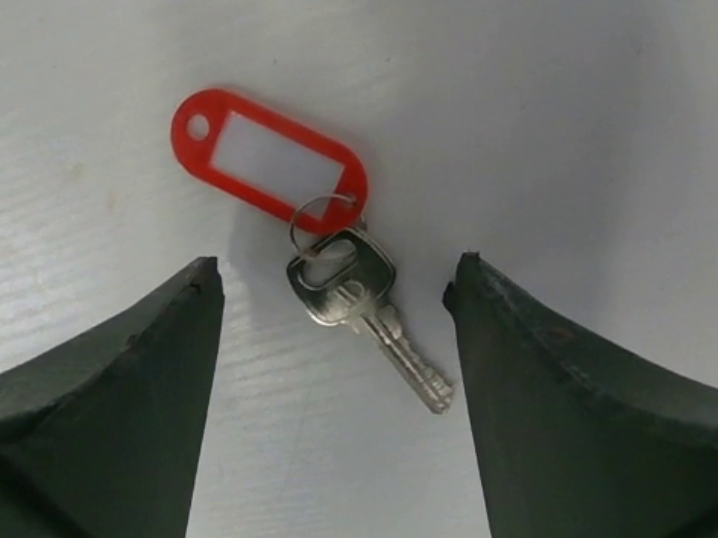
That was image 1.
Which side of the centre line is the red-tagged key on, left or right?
left

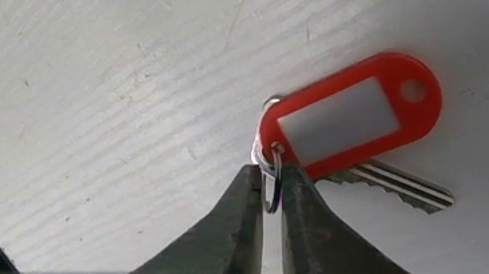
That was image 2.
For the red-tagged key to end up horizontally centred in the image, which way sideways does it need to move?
left

